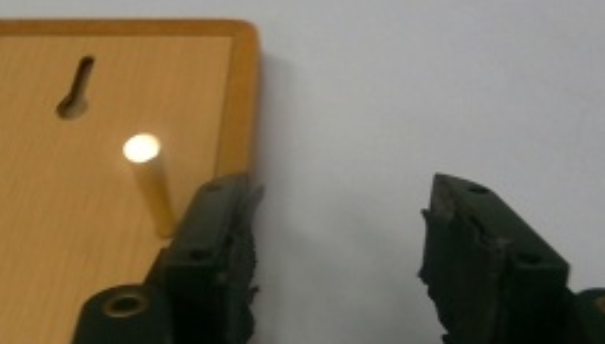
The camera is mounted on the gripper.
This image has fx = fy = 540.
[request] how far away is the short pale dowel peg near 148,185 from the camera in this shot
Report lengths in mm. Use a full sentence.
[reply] In camera coordinates, the short pale dowel peg near 148,185 has a depth of 129 mm.
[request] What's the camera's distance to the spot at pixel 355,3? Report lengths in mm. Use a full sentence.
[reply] Seen from the camera, the spot at pixel 355,3 lies at a depth of 230 mm.
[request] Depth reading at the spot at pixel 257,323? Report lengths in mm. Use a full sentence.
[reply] Seen from the camera, the spot at pixel 257,323 lies at a depth of 153 mm.
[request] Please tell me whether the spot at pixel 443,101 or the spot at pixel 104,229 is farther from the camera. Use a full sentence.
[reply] Of the two, the spot at pixel 443,101 and the spot at pixel 104,229, the farther is the spot at pixel 443,101.
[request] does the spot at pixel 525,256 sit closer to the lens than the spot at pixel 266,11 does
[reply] Yes.
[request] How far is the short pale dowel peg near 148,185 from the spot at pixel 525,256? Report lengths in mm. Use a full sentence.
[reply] The distance from the short pale dowel peg near 148,185 to the spot at pixel 525,256 is 88 mm.
